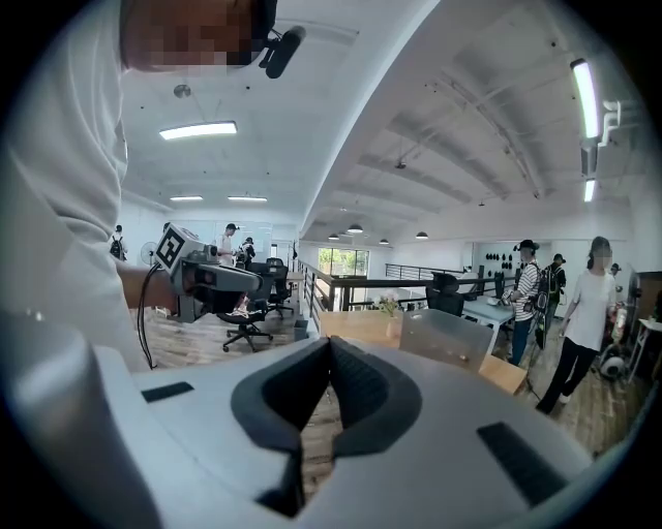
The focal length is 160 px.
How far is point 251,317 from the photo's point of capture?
1668mm

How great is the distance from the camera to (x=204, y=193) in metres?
4.618

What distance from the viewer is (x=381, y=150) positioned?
3.013 m

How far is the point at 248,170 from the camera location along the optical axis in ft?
13.013

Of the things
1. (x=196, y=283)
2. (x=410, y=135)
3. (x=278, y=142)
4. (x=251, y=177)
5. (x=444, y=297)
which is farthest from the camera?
(x=251, y=177)

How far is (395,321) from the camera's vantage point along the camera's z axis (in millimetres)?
907

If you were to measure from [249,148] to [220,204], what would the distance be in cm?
297.6

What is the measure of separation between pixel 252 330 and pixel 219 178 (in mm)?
4999

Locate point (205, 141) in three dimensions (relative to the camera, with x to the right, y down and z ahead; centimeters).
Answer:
(-285.2, -276.1, 242.4)

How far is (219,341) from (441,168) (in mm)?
5826

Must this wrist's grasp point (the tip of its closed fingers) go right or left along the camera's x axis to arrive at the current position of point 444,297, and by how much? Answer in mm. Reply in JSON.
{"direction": "right", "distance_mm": 1046}

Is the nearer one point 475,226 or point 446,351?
point 446,351

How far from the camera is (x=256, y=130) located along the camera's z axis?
2434 millimetres

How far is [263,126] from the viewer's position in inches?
92.47

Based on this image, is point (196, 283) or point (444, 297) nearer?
point (196, 283)

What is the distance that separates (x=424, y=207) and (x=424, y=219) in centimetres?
95.7

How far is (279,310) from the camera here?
300.3 cm

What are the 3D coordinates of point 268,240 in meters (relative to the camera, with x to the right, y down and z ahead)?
(-2.328, -0.822, 5.573)

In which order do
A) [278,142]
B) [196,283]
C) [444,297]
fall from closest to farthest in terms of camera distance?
[196,283]
[444,297]
[278,142]

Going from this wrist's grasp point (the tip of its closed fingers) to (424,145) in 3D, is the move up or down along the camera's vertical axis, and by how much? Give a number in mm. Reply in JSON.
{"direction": "up", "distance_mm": 2327}

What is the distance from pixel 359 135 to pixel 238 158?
3.975 meters

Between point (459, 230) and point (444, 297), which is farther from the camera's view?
point (459, 230)

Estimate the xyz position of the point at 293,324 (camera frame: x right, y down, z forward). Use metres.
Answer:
(-0.662, 1.109, 2.606)

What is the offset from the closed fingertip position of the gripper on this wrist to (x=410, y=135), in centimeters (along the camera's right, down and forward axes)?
(147.7, -240.0, 213.6)

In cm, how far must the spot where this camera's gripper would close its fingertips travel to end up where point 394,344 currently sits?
90.1

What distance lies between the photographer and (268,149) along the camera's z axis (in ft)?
10.121

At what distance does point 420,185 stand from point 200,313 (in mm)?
5644
